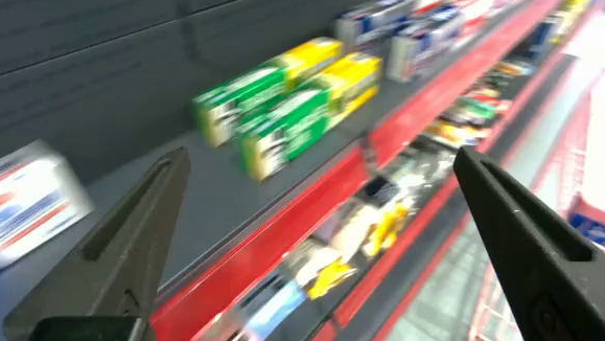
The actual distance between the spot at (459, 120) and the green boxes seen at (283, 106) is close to 86.4 centimeters.
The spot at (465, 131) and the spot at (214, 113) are 88.5 centimeters apart.
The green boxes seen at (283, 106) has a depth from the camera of 31.5 centimeters.
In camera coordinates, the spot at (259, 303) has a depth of 60.1 centimeters.
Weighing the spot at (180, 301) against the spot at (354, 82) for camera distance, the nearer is the spot at (180, 301).
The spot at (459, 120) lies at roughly 102.6 centimeters from the camera.
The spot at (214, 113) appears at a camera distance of 32.3 centimeters.
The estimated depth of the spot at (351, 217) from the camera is 70.1 centimeters.
